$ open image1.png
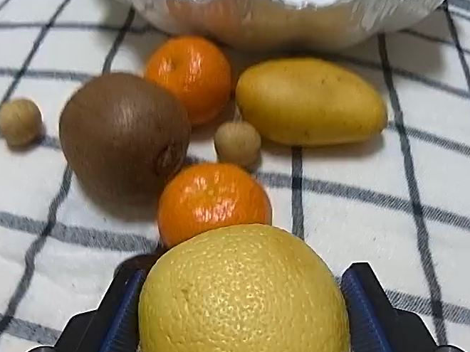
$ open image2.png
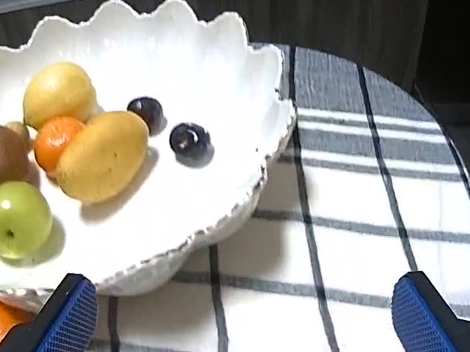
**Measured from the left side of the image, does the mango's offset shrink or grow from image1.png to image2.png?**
shrink

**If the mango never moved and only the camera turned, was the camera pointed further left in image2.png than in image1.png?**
no

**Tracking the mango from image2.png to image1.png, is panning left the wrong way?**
yes

